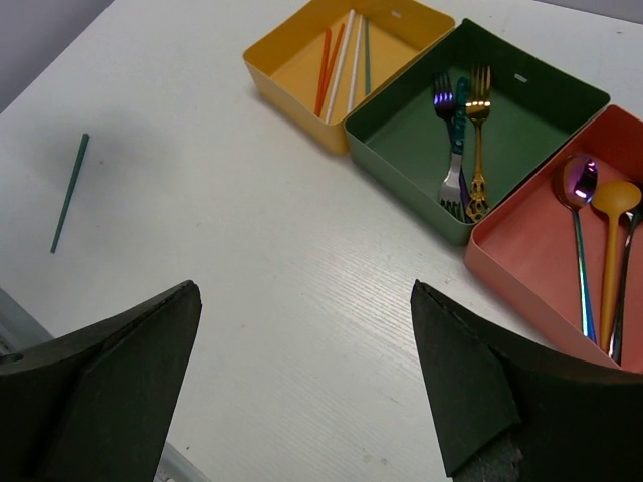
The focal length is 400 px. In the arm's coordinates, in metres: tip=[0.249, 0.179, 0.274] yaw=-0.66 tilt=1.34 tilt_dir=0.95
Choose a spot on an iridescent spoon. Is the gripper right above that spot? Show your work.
Iridescent spoon: pixel (577, 178)
Going straight down, the gripper lands at: (365, 378)
Offset right in the picture ≈ 0.225 m
Offset up in the picture ≈ 0.185 m
Picture right, in the arm's axes = (cos(yaw), sin(yaw)) = (cos(-0.66), sin(-0.66)) = (0.790, -0.613)
Picture up, in the arm's axes = (-sin(yaw), cos(yaw)) = (0.613, 0.790)
Move = offset right × picture right + offset up × picture up = 0.225 × (0.790, -0.613) + 0.185 × (0.613, 0.790) = (0.291, 0.008) m
Target = tip + move = (0.249, 0.179) + (0.291, 0.008) = (0.540, 0.187) m
Distance to move = √(0.291² + 0.008²) = 0.291 m
Lined up (within 0.02 m)? 0.291 ≥ 0.02, so no
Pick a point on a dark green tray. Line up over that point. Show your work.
Dark green tray: pixel (398, 138)
Going straight down, the gripper lands at: (365, 378)
Offset right in the picture ≈ 0.053 m
Offset up in the picture ≈ 0.277 m
Picture right, in the arm's axes = (cos(yaw), sin(yaw)) = (cos(-0.66), sin(-0.66)) = (0.790, -0.613)
Picture up, in the arm's axes = (-sin(yaw), cos(yaw)) = (0.613, 0.790)
Move = offset right × picture right + offset up × picture up = 0.053 × (0.790, -0.613) + 0.277 × (0.613, 0.790) = (0.212, 0.186) m
Target = tip + move = (0.249, 0.179) + (0.212, 0.186) = (0.461, 0.365) m
Distance to move = √(0.212² + 0.186²) = 0.282 m
Lined up before the move (within 0.02 m)? 0.282 ≥ 0.02, so no
